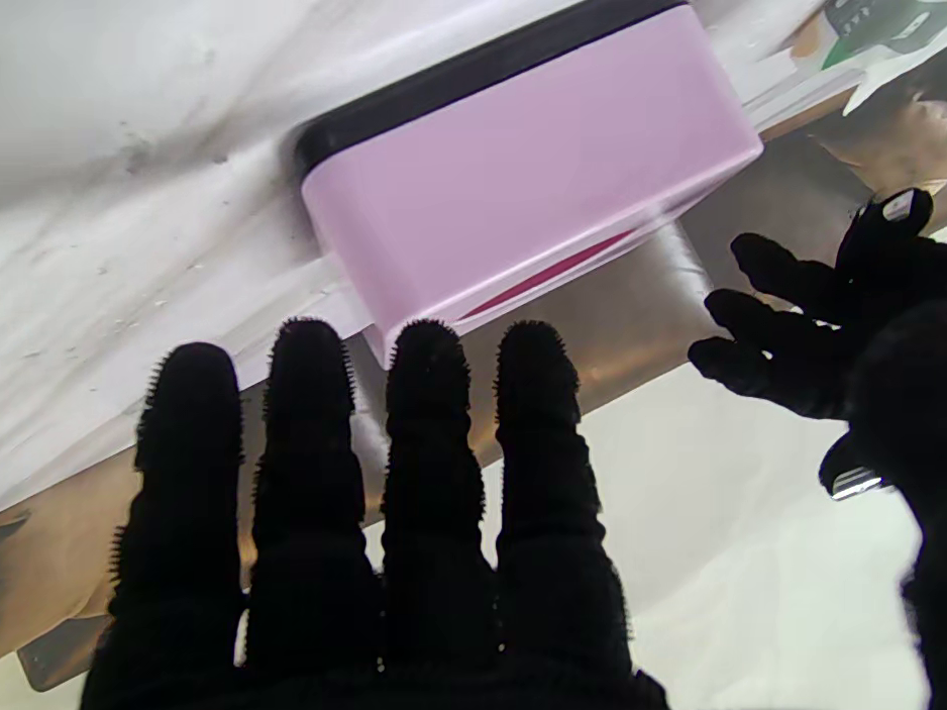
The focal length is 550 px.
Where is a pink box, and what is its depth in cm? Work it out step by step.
Pixel: (497, 173)
Opposite edges: (330, 252), (725, 76)
Size in pixels = √((725 − 330)² + (252 − 76)²) = 432 px
True size ≈ 16.1 cm
Depth = focal length × true size ÷ size in pixels = 550 × 16.1 ÷ 432 = 20.5 cm
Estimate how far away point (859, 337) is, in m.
0.238
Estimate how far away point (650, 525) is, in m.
0.548
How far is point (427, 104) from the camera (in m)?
0.190
